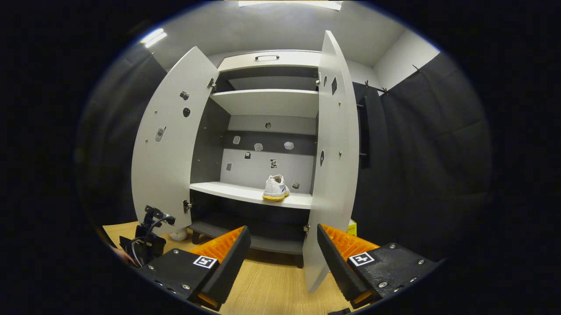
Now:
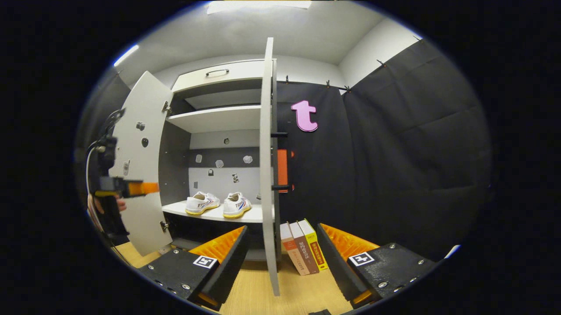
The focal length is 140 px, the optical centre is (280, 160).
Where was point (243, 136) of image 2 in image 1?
[286, 122]
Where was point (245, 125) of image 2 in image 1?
[291, 111]
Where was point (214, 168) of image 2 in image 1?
[251, 151]
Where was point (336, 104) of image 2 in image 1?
[375, 104]
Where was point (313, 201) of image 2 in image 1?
hidden
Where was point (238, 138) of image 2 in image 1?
[280, 124]
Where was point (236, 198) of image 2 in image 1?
[277, 181]
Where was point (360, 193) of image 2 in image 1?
[391, 194]
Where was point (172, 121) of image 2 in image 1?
[215, 99]
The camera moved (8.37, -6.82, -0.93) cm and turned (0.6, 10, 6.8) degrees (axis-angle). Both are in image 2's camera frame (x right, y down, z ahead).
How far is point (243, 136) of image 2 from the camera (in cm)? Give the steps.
In image 1: (286, 122)
Lens distortion: too large to triangulate
Depth by eye ≈ 74.8 cm
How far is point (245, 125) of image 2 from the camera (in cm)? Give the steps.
In image 1: (291, 111)
Lens distortion: too large to triangulate
Depth by eye ≈ 68.0 cm
